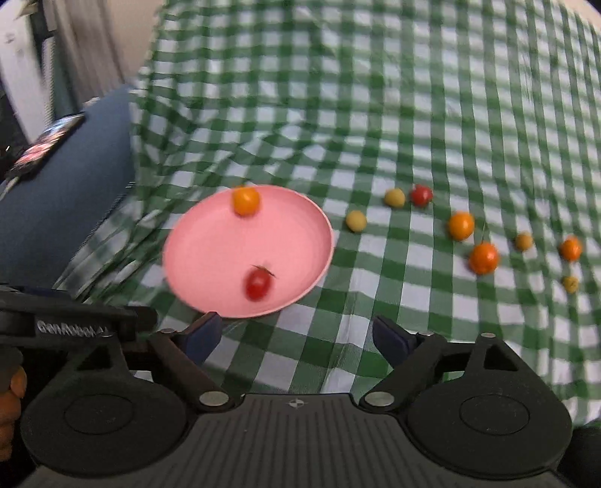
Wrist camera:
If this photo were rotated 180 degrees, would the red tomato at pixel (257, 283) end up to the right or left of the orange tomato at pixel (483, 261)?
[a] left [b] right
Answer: [b]
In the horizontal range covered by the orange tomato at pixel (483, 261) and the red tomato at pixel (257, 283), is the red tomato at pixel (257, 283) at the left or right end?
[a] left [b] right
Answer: [a]
